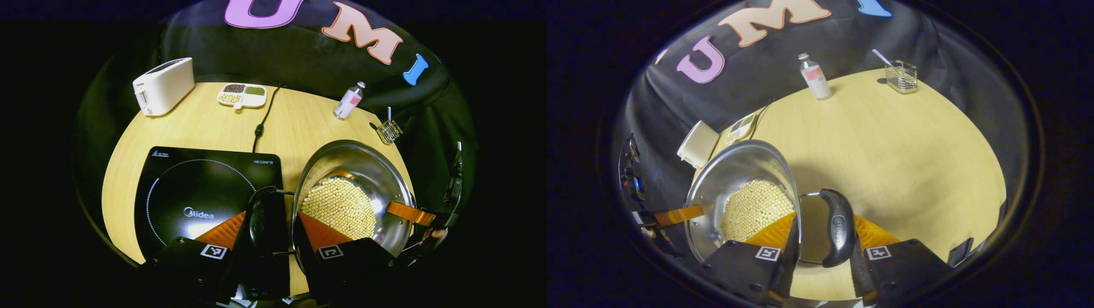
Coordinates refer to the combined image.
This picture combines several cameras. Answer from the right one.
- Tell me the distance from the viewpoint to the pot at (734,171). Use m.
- 0.228 metres.
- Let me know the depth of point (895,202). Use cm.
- 19.1 centimetres.
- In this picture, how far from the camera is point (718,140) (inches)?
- 23.3 inches.
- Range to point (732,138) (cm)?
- 48.4 centimetres.
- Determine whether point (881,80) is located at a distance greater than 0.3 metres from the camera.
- Yes.
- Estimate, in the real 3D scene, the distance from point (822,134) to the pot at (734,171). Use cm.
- 22.5 centimetres.
